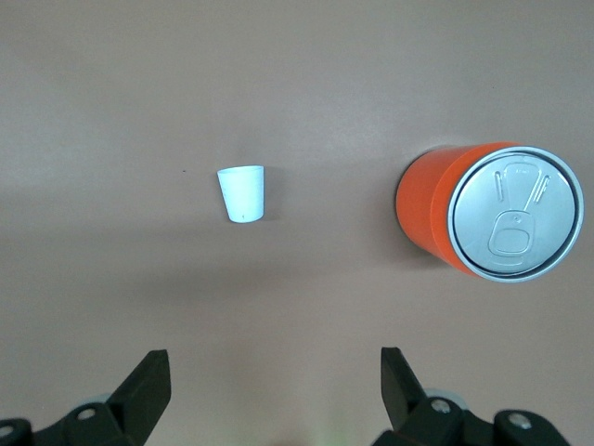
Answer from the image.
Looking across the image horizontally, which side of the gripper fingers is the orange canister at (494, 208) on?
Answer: Right.
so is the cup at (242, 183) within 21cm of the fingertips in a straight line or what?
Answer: No.
